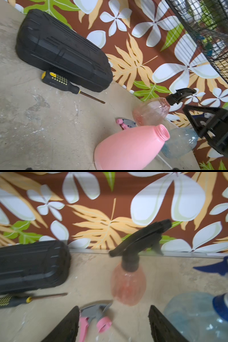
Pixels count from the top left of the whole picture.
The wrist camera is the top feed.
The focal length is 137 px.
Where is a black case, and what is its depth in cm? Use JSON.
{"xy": [64, 51], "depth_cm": 30.3}
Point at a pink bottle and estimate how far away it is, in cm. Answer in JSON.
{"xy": [127, 152], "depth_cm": 23.7}
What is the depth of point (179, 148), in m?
0.461
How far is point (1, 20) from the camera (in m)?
0.324
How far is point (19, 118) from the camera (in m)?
0.231
